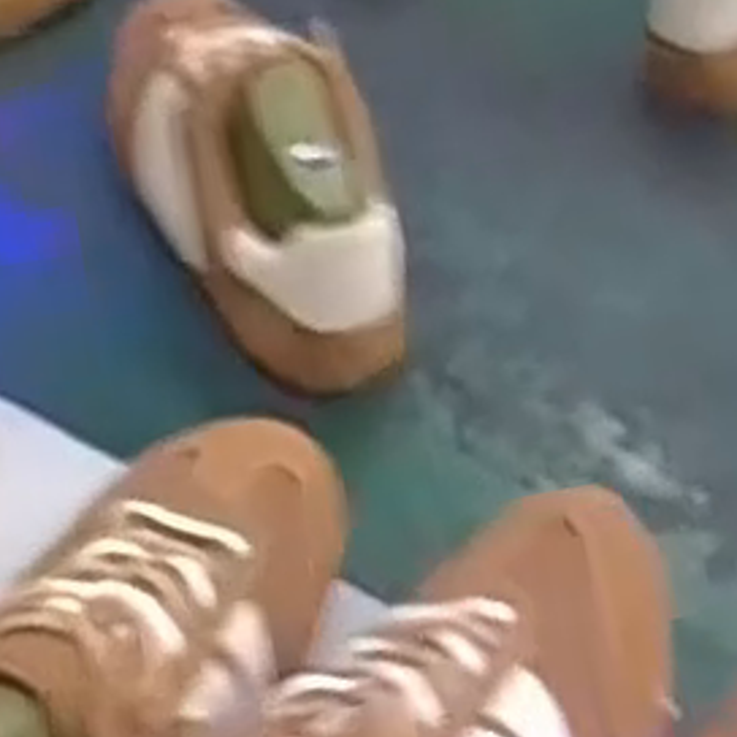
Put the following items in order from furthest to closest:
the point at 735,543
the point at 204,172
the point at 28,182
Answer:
the point at 28,182
the point at 204,172
the point at 735,543

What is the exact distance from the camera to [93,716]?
475mm

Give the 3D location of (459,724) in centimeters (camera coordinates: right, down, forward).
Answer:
(2.2, 8.5, 45.5)

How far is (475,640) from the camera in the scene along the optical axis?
0.483 meters

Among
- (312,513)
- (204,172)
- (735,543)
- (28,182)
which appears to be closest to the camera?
(312,513)

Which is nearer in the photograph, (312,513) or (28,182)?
(312,513)

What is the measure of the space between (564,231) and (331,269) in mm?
170

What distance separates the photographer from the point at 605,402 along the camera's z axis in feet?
2.490

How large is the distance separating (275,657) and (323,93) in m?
0.294

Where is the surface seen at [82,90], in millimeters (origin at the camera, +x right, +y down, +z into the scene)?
(-144, -140, 938)

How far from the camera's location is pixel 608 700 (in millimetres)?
490

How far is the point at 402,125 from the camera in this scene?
3.062ft

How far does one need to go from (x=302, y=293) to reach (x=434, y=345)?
3.32 inches

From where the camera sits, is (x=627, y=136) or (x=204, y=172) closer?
(x=204, y=172)

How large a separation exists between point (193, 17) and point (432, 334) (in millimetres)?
203

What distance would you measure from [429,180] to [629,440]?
0.200m

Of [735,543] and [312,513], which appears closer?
[312,513]

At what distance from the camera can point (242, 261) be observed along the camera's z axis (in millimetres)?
749

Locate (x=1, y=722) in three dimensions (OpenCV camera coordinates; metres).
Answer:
(-0.090, 0.086, 0.465)

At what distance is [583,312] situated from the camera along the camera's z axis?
806 millimetres

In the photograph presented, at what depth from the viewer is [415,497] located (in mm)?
738

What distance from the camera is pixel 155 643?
501 millimetres

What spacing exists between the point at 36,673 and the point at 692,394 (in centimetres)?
36.5
